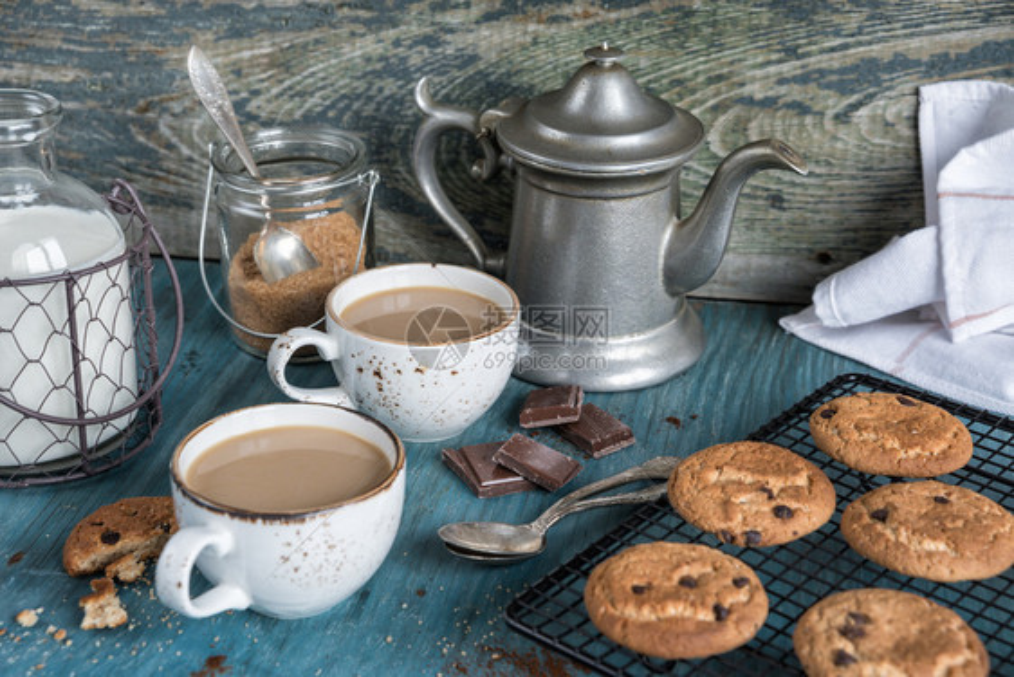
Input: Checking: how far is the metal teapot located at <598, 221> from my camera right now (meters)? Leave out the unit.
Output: 0.932
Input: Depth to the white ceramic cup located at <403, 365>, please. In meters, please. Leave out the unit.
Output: 0.867
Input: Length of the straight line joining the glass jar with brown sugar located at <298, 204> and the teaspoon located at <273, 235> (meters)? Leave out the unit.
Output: 0.024
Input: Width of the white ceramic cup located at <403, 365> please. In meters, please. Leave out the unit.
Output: 0.095
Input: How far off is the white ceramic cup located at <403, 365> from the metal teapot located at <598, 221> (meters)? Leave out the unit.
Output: 0.148
